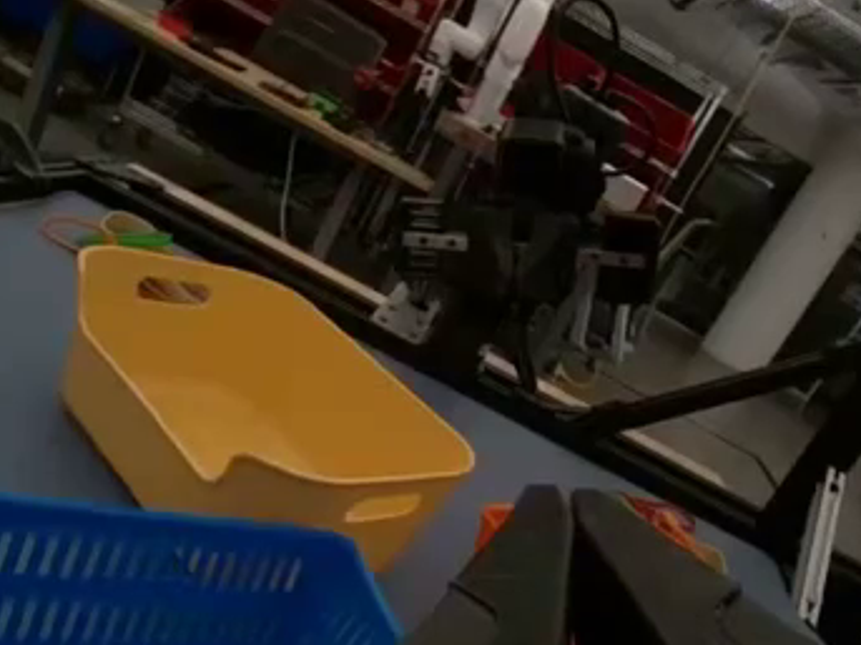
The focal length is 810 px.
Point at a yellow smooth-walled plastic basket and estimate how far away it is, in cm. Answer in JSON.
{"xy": [252, 420], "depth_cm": 50.5}
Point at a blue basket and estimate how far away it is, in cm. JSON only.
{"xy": [79, 598], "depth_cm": 29.0}
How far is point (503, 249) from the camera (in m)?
0.57
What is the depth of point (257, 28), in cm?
334.7
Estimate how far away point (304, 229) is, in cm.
324.1
